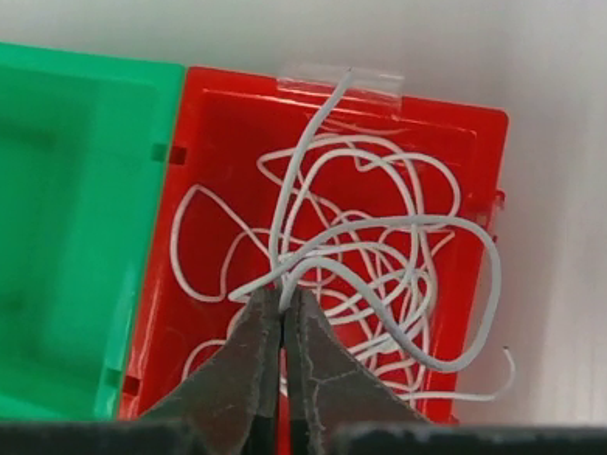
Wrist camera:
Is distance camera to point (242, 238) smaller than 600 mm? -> yes
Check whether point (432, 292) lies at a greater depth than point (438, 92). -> no
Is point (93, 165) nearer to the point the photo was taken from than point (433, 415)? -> no
